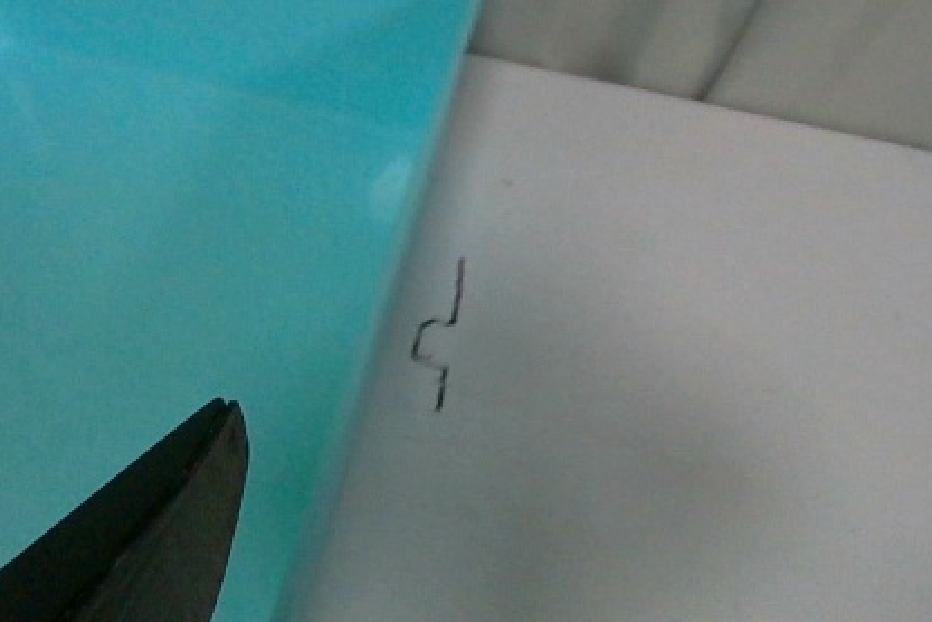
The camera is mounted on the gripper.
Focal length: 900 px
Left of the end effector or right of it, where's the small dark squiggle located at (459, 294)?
My answer: left.

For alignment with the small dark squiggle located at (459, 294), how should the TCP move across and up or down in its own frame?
The gripper should go 0.030 metres to the left and 0.147 metres down.

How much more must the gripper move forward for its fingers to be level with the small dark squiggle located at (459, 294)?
0.233 metres from the fingertips.

